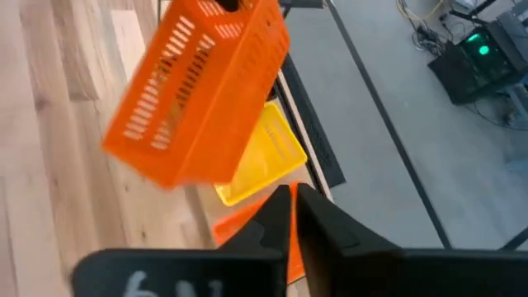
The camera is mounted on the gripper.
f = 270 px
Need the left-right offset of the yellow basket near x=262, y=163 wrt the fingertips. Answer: 2 centimetres left
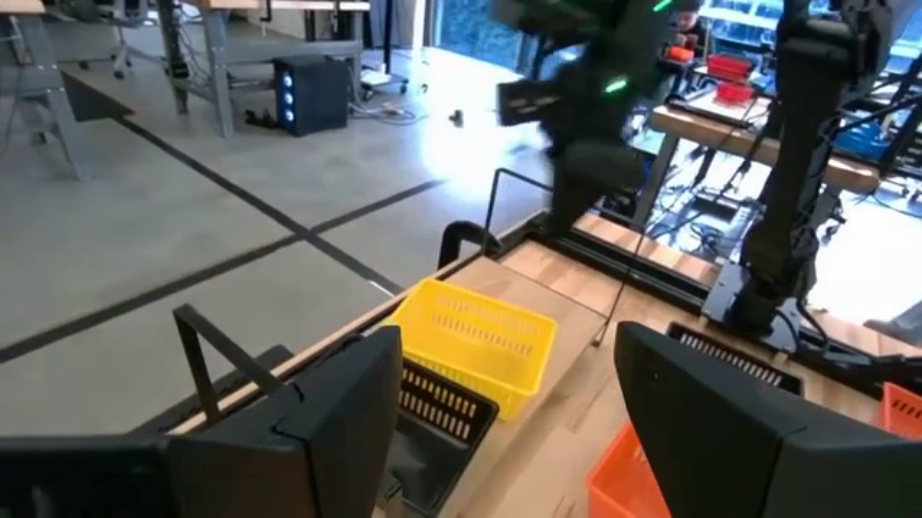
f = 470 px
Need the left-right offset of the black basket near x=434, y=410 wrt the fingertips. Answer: 4 centimetres left
